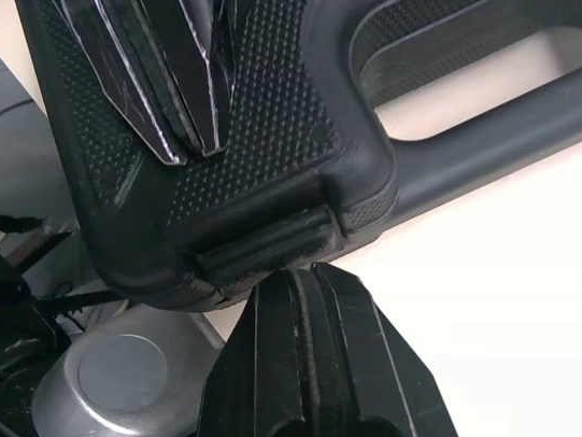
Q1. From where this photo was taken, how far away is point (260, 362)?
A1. 6.2 cm

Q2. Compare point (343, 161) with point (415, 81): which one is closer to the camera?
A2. point (343, 161)

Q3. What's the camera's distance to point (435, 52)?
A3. 13.3 cm

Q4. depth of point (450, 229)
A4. 13.0 cm

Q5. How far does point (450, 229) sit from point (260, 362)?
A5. 8.9 cm

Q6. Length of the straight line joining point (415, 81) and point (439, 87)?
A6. 0.8 cm

